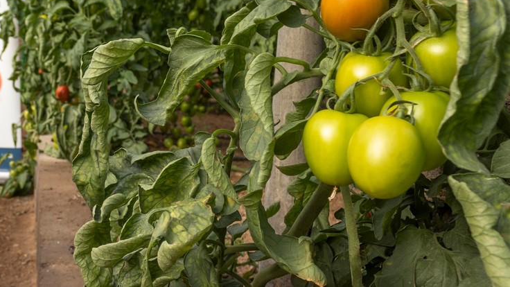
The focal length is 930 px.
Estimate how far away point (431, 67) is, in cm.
91.2
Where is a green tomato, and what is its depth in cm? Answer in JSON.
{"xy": [385, 157], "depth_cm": 86.6}
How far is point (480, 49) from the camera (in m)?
0.81
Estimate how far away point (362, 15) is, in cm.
96.4
